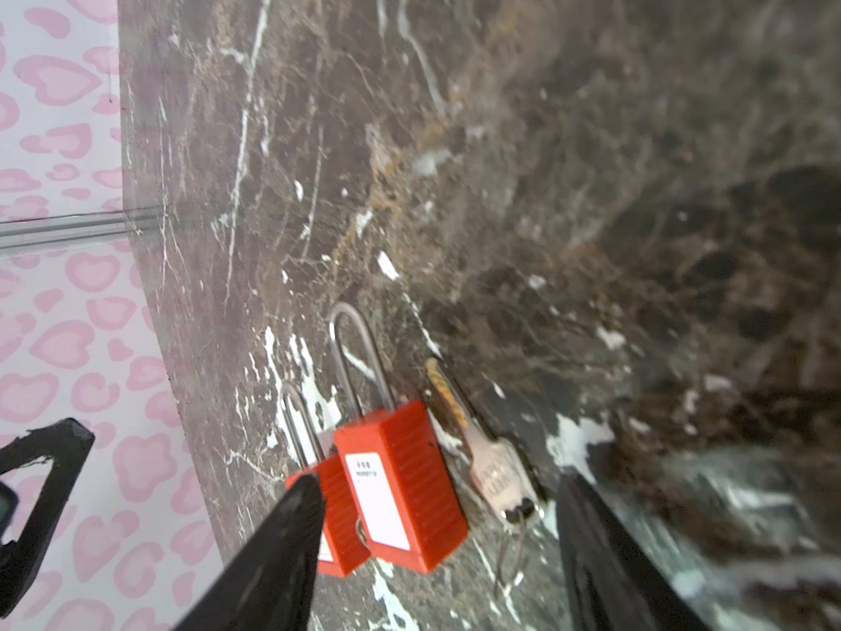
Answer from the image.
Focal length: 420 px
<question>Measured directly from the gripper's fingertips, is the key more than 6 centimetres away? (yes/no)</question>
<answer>no</answer>
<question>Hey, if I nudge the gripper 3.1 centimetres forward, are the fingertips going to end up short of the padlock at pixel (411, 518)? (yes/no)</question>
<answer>no</answer>
